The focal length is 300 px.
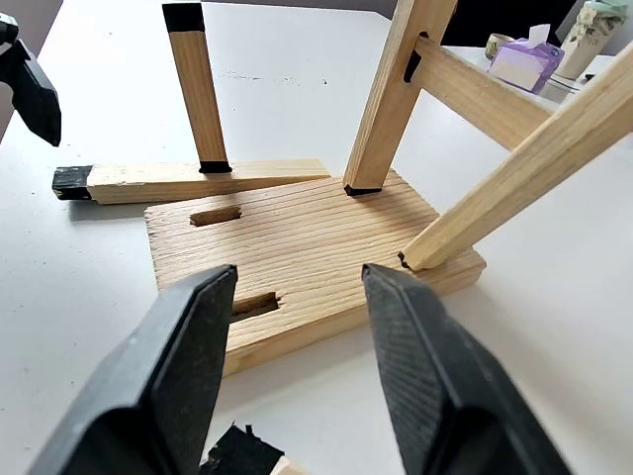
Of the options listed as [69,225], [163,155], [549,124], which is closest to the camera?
[549,124]

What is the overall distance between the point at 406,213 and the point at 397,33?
12.7cm

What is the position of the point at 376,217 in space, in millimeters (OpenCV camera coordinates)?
(53, -31, 247)

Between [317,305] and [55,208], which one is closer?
[317,305]

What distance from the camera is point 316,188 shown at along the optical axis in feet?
0.859

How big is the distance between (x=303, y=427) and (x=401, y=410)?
0.113 metres

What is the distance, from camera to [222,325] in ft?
0.290

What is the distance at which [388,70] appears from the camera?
21.1 centimetres

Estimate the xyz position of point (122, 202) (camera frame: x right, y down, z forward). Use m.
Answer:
(-0.160, -0.044, 0.254)

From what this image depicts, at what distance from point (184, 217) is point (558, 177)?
22.7 centimetres

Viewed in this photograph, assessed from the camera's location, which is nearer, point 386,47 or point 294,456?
point 294,456

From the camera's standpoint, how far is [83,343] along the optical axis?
18.1cm

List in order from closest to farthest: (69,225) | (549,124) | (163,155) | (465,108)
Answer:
1. (549,124)
2. (465,108)
3. (69,225)
4. (163,155)

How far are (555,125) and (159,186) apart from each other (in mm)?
265

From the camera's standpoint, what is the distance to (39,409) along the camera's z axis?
0.517 ft

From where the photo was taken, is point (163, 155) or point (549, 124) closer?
point (549, 124)

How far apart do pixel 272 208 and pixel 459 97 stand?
0.478 ft

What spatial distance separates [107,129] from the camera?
32.1 centimetres

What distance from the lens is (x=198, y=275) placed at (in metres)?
0.086

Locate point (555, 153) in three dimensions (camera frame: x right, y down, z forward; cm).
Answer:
(11.0, -4.5, 13.5)

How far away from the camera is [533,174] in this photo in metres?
0.145

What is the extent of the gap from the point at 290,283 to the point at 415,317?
13.2cm

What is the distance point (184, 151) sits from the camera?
314 mm
